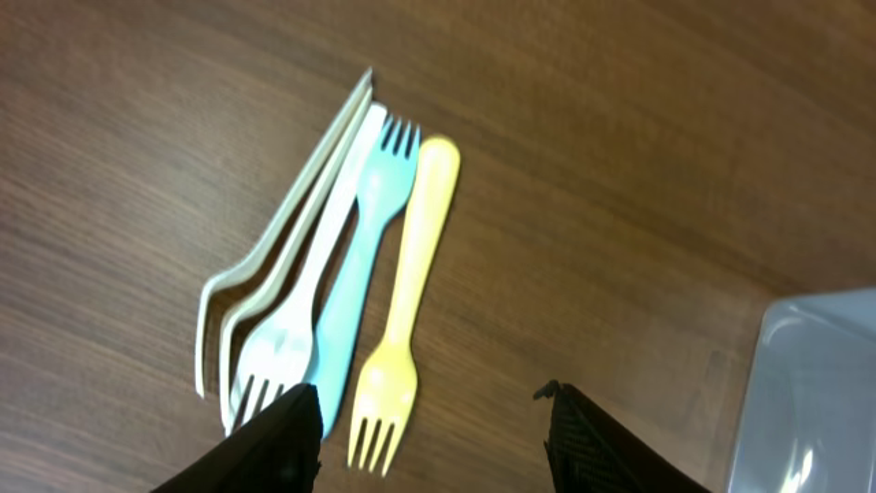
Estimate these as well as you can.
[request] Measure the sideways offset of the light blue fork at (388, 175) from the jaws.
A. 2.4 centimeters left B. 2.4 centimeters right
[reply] A
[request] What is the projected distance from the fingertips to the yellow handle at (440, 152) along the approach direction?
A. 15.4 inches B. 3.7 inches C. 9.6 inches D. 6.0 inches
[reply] D
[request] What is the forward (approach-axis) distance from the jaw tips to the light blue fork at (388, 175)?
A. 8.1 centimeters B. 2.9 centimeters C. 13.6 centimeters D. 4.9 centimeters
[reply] C
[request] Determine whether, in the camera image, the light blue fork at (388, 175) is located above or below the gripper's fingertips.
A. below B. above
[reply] B
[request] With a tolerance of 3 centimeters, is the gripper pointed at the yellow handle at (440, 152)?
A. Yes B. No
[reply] A
